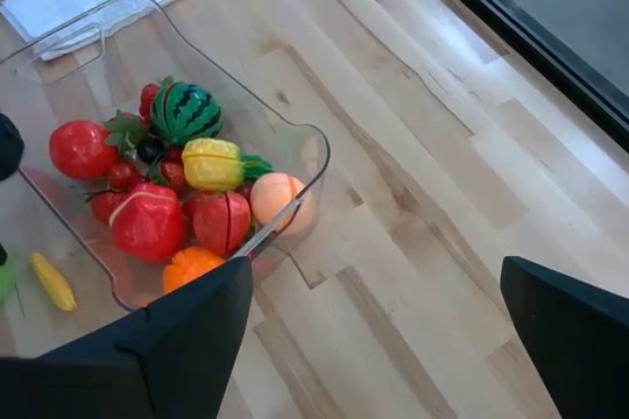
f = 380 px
To center the striped melon on the gripper's axis, what sideways and vertical motion is required? Measure in m.
left by 0.156 m, up by 0.019 m
Given the gripper's current pointing direction, how far ahead of the fingertips is the red strawberry @ (104, 201)? Measure in m.
0.210 m
From the wrist camera view, how far is the produce @ (80, 153) from the fingertips? Measure in m.
0.333 m
Q: lateral offset of the red strawberry @ (104, 201) from the end effector's fingertips. Measure in m.
left by 0.225 m
How far away does the striped melon sit from the point where this was shot? Measure in m.
0.332 m
